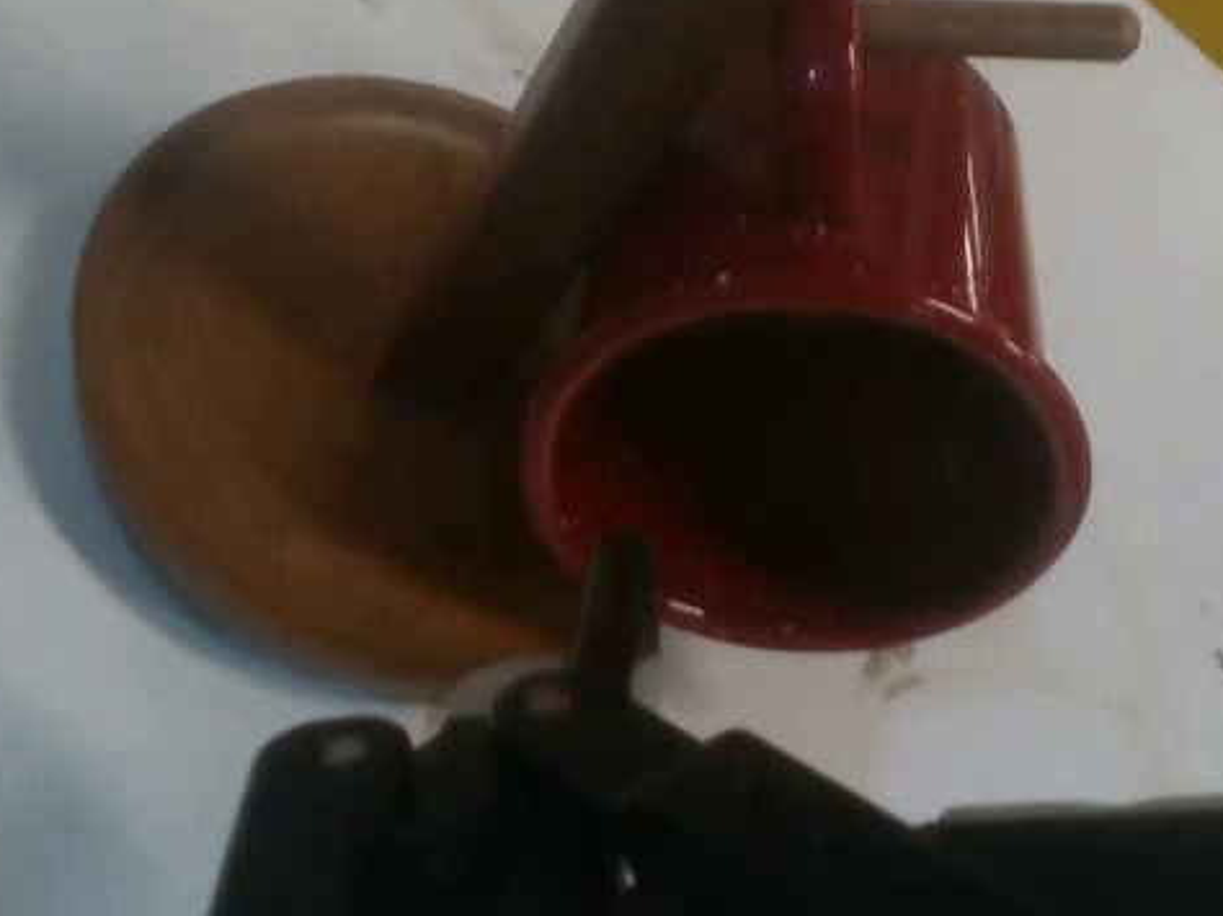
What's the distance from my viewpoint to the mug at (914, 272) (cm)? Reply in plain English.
The mug at (914, 272) lies at roughly 24.3 cm from the camera.
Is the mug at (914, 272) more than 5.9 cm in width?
yes
